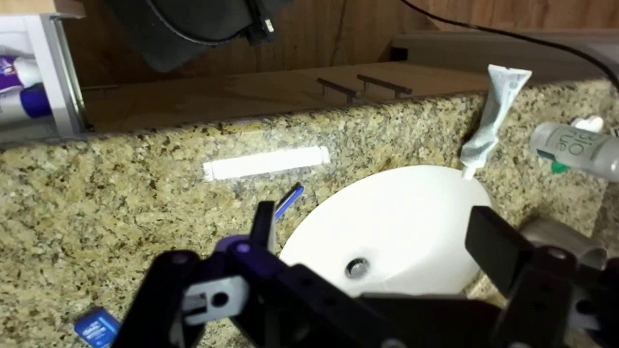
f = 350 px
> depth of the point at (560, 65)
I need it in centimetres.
The depth is 75.7 centimetres.
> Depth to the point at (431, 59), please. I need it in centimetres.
118.4 centimetres, roughly.
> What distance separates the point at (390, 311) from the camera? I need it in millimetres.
It's 91 millimetres away.
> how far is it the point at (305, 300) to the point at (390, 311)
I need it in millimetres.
Close to 24 millimetres.
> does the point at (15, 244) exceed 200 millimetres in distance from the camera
Yes
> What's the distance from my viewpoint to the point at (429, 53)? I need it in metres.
About 1.175 metres from the camera.
